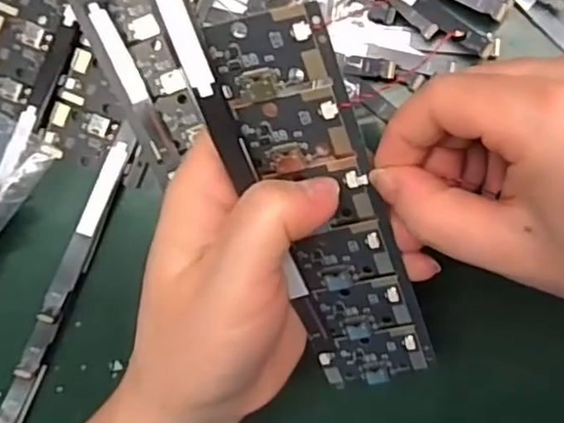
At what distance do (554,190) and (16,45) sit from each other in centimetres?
21.9

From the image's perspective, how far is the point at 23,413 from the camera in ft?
0.888

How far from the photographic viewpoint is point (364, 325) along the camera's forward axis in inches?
7.96

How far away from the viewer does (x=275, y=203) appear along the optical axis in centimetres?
15.7

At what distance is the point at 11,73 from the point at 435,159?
0.178 meters

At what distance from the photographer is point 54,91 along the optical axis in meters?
0.256

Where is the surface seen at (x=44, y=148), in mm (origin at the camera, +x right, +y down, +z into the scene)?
(-86, -26, 258)

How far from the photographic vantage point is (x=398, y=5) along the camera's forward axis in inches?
8.52

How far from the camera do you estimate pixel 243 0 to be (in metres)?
0.238

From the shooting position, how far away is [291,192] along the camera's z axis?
0.161m

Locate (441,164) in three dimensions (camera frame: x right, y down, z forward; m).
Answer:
(0.046, -0.013, 0.162)

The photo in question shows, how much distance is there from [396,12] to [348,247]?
0.095m

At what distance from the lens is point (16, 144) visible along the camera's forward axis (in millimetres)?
258

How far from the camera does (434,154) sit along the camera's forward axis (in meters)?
0.162

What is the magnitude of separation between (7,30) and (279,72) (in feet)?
0.482

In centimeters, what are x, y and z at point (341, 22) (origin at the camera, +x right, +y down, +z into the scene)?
(2.4, -7.3, 22.4)
